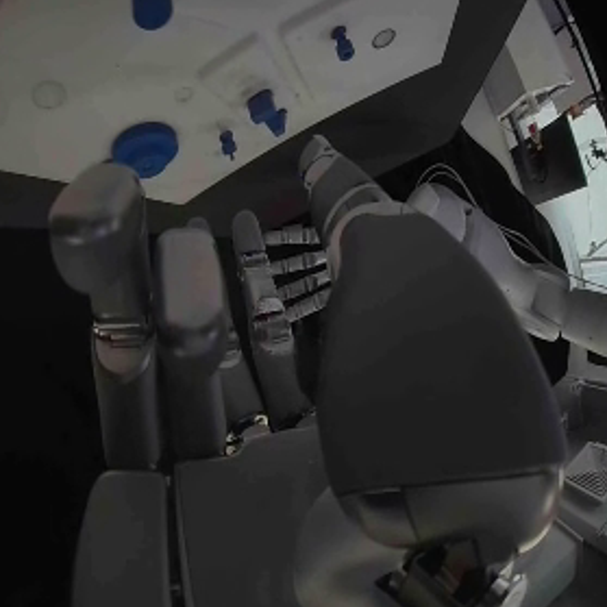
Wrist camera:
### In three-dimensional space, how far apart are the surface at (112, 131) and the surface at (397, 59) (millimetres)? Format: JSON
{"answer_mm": 276}

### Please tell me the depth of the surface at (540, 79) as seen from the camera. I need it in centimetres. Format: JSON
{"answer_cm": 105.5}

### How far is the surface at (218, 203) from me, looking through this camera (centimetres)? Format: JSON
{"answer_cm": 44.7}

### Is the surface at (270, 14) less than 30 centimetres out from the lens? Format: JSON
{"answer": true}

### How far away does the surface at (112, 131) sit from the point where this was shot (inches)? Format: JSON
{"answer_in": 7.5}

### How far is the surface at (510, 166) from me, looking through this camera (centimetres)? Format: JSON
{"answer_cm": 131.9}

